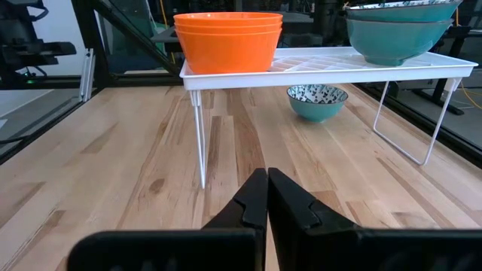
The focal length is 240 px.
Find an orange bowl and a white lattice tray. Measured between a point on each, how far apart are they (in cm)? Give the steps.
Orange bowl: pixel (218, 53), depth ≈ 25.8 cm
White lattice tray: pixel (321, 71), depth ≈ 27.0 cm
Difference in the image plane ≈ 11.4 cm
Depth difference = 27.0 − 25.8 = 1.2 cm
Straight-line distance = √(difference in the image plane² + depth difference²) = √(11.4² + 1.2²) = 11.5 cm
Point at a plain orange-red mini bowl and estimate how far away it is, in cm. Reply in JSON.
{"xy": [253, 29], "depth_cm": 25.2}
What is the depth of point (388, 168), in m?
0.365
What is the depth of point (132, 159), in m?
0.390
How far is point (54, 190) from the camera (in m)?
0.324
